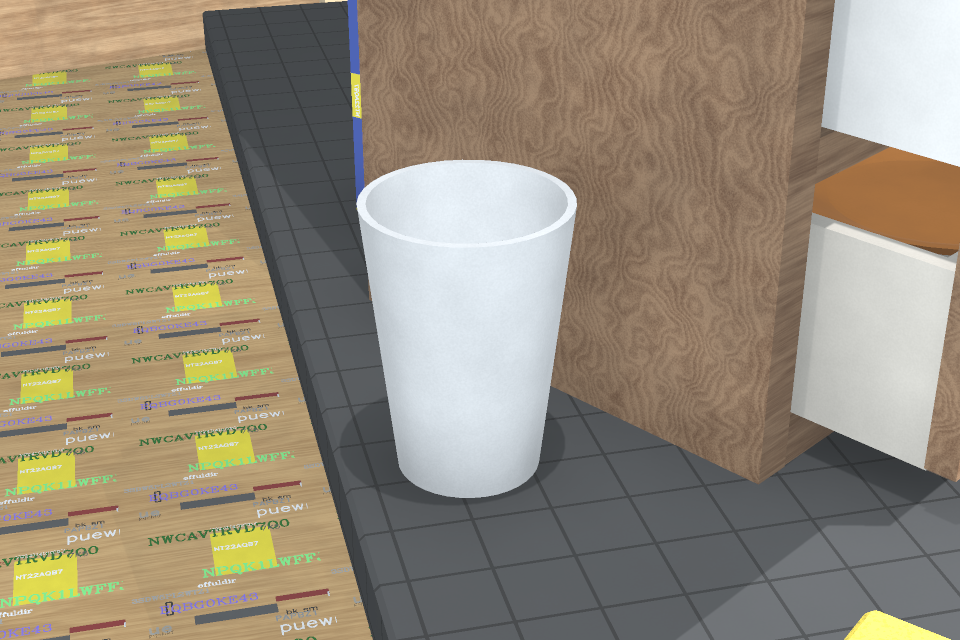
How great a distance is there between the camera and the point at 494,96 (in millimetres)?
571

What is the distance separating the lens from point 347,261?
0.70 meters

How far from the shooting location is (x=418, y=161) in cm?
61.5

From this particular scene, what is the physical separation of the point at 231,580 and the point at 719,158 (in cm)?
144.1

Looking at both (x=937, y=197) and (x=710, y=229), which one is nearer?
(x=710, y=229)

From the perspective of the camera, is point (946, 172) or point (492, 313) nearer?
point (492, 313)

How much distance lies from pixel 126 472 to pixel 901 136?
5.591ft

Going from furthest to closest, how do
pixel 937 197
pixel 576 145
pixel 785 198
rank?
pixel 937 197, pixel 576 145, pixel 785 198

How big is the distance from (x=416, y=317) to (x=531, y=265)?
1.64 inches

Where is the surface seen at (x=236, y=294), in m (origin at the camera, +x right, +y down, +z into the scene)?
(-0.402, -0.042, 2.520)

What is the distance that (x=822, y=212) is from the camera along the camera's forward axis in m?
0.67

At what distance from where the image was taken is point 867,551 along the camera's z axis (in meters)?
0.51

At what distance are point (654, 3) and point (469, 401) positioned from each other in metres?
0.14

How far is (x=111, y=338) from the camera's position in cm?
238.7

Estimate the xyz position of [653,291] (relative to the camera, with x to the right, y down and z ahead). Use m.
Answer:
(0.062, -0.010, 0.547)

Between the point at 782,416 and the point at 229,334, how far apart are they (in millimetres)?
1925

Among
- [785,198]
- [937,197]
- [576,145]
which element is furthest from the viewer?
[937,197]

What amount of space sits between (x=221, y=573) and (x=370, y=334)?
1281 mm

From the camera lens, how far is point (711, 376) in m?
0.54

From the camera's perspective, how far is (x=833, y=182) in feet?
2.38

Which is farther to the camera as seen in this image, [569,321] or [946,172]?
[946,172]

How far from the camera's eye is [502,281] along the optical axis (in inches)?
19.18

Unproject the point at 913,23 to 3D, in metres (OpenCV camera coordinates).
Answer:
(0.133, -0.091, 0.467)
